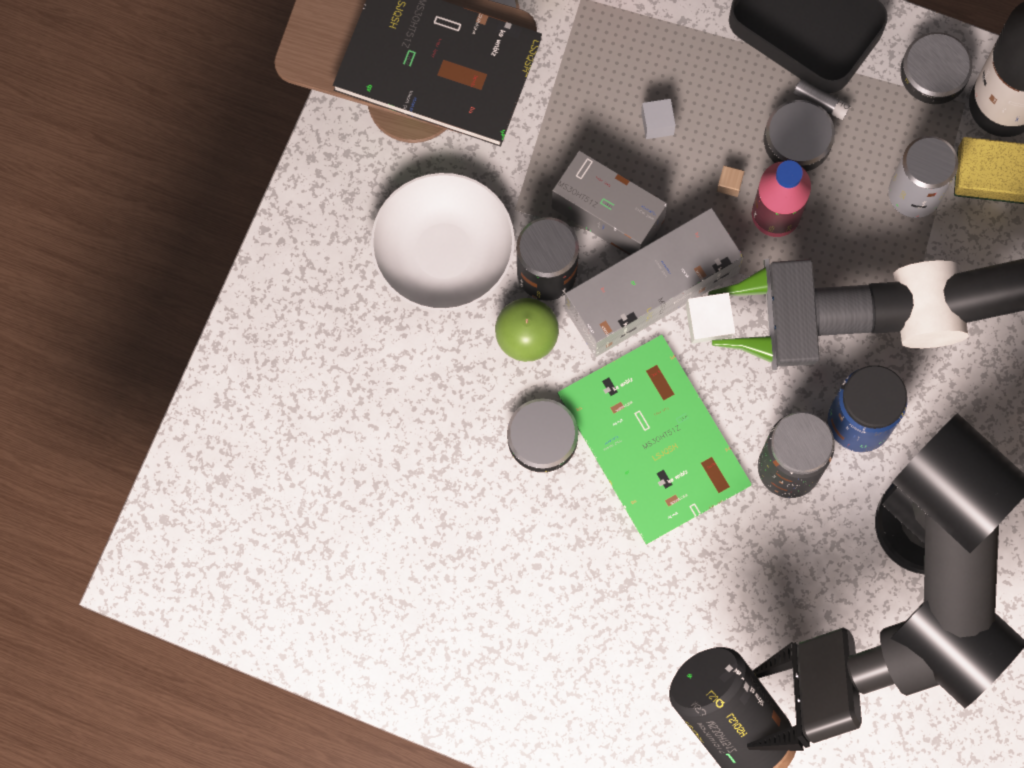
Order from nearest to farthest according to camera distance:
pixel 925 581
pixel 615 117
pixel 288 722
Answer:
pixel 925 581
pixel 615 117
pixel 288 722

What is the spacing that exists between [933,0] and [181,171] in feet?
3.989

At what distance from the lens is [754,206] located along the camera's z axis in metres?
2.815

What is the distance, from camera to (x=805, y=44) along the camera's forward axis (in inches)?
114.16

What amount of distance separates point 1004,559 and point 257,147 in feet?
4.704

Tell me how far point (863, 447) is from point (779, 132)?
1.328 ft

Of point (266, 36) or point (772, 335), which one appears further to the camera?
point (266, 36)

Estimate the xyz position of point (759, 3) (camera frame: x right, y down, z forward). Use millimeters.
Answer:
(312, -479, 2913)

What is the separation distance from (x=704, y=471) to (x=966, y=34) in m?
0.655

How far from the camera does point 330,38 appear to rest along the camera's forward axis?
271.8cm

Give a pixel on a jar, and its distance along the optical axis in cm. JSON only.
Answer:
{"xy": [867, 408], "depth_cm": 265.4}

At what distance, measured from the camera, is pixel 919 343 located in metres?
2.709

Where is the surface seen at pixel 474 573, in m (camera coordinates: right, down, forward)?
(-0.045, 0.225, 2.751)

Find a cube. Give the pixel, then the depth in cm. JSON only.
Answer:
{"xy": [710, 318], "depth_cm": 268.1}

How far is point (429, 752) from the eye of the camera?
3.396 meters

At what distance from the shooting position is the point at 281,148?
3.617 meters

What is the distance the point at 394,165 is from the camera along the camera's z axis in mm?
2872

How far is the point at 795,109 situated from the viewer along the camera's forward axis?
284.6 cm

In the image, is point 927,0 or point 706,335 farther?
point 927,0
